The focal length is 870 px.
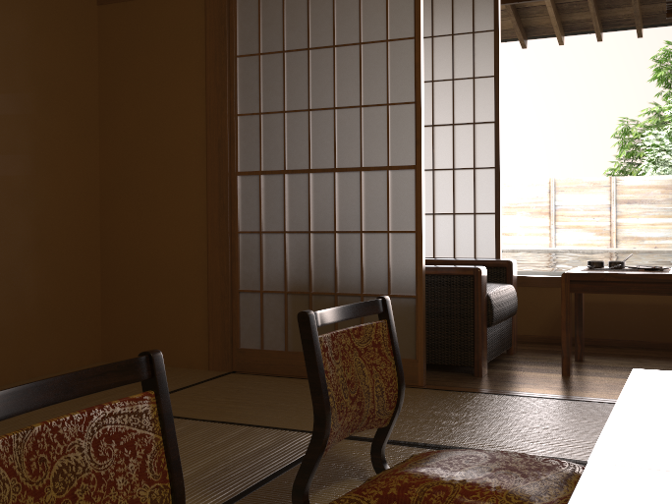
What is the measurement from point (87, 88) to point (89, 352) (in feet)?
4.62

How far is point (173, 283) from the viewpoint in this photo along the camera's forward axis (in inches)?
177

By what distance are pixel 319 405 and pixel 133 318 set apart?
2.73 metres

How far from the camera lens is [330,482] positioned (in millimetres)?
2551

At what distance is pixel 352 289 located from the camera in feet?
23.6

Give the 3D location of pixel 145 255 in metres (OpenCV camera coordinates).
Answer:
(-1.01, 0.02, 4.55)

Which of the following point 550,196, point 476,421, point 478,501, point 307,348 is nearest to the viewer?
point 478,501

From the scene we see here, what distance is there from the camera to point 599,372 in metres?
4.39

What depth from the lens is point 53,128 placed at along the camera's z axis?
4.30 metres

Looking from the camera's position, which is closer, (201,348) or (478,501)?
(478,501)

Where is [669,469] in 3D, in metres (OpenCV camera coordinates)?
(0.54, 0.35, 1.46)

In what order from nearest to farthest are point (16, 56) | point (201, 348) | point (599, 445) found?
1. point (599, 445)
2. point (16, 56)
3. point (201, 348)

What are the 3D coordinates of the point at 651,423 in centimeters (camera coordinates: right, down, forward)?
(62, 34, 178)

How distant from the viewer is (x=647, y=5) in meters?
6.53

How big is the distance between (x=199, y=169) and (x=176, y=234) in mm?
363

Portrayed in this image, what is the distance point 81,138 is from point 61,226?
494 mm

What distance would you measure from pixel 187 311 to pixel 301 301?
296cm

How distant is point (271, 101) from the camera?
8137 millimetres

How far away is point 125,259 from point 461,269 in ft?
5.79

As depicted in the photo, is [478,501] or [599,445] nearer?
[599,445]

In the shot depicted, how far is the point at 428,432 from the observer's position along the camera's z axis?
3160 mm

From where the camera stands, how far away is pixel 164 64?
4.46 m

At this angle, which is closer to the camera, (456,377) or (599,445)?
(599,445)
